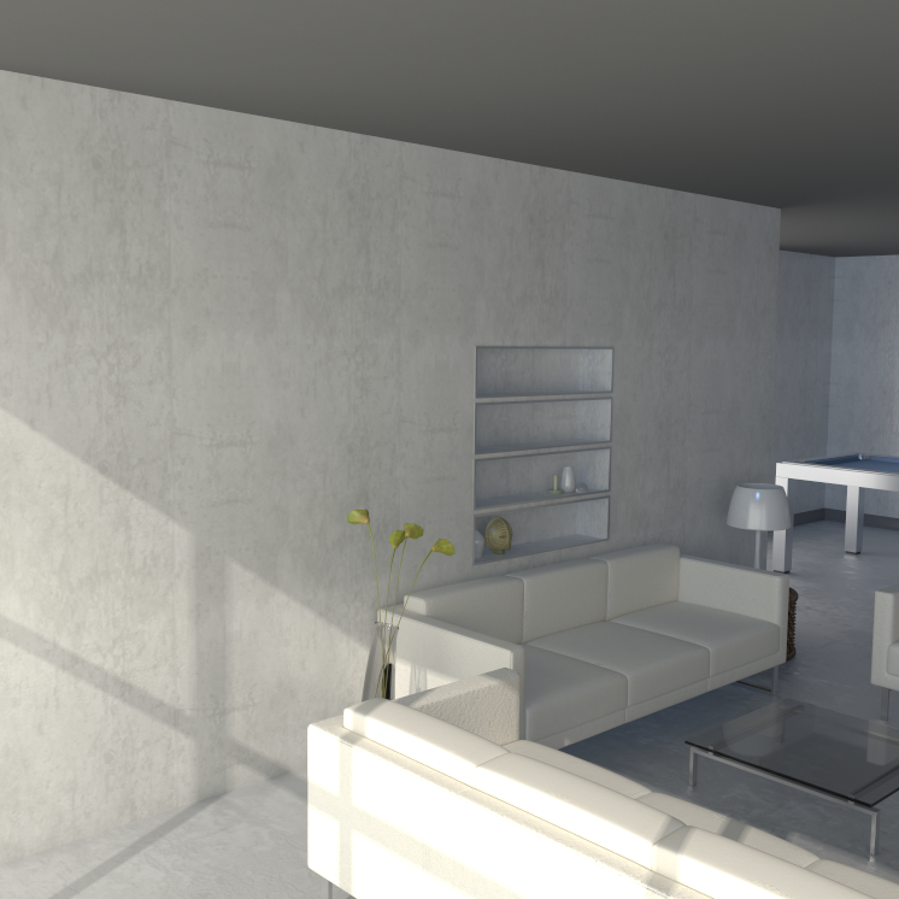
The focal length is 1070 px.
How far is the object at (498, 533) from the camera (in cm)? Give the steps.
Opposite edges: (498, 516), (498, 554)
Real span: about 18.1 cm
Apparent span = 554 - 516 = 38 px
Distance = focal length * real span / apparent span = 1070 * 18.1 / 38 = 509.7 cm
